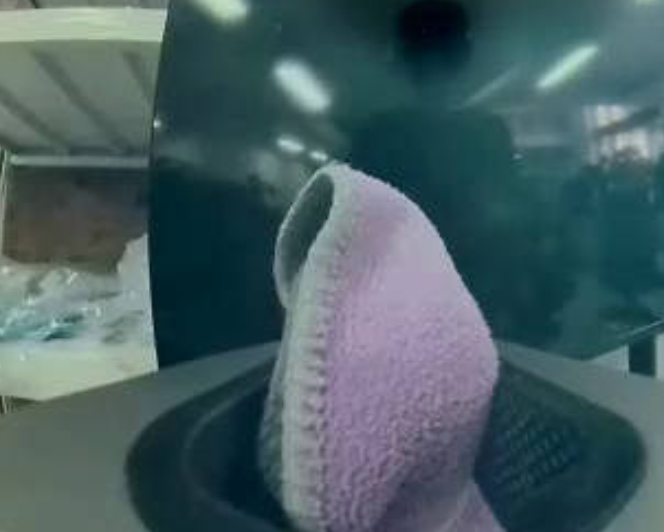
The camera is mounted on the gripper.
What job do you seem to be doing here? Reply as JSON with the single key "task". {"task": "handling a cloth, possibly to wipe the glossy dark panel"}
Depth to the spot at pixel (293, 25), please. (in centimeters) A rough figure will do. 26 centimeters
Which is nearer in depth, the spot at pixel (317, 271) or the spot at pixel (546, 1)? the spot at pixel (317, 271)
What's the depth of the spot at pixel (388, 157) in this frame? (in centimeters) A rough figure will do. 27 centimeters
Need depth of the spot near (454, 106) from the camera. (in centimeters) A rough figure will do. 27 centimeters
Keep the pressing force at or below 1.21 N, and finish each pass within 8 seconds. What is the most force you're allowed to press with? I may press with at most 1.21 N.
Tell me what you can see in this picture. A fuzzy pinkish-purple cloth with a pale stitched edge stands folded up in front of a dark, glossy panel that reflects ceiling lights, with a pale structure and some clear, crinkled material off to the left.
